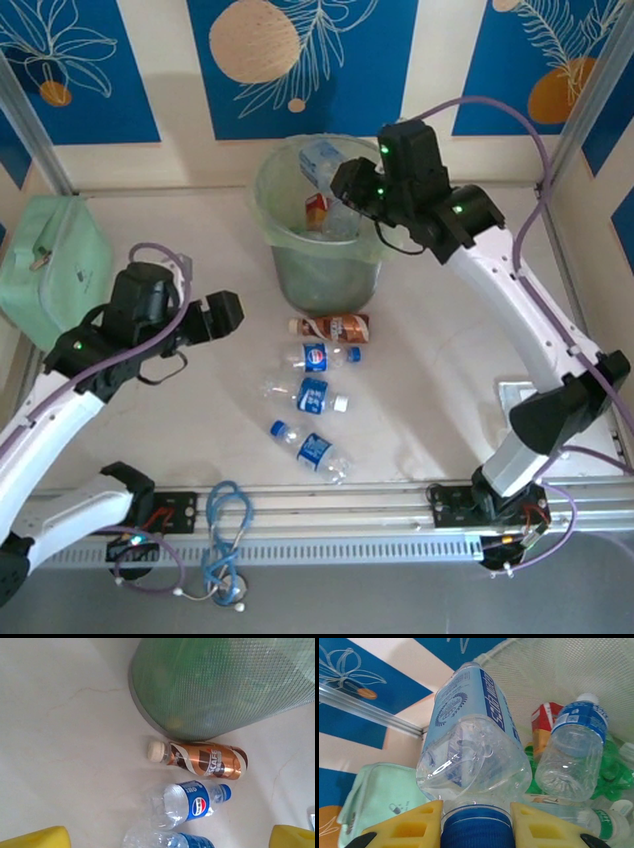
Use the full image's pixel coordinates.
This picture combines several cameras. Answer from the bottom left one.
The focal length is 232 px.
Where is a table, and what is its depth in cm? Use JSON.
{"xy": [47, 728], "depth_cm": 30.7}
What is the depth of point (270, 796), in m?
0.49
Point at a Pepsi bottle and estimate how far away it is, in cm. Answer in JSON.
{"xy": [186, 804], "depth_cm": 31.4}
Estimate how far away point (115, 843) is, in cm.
31.3
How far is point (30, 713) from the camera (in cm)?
30.2
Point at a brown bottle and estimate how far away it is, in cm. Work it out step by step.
Position in the image: (207, 759)
Endpoints: (148, 752), (247, 764)
Apparent span = sqrt((247 - 148)^2 + (764 - 752)^2) = 100 px
Physical span: about 16.5 cm
Distance from the camera = focal length * physical span / apparent span = 232 * 16.5 / 100 = 38.3 cm
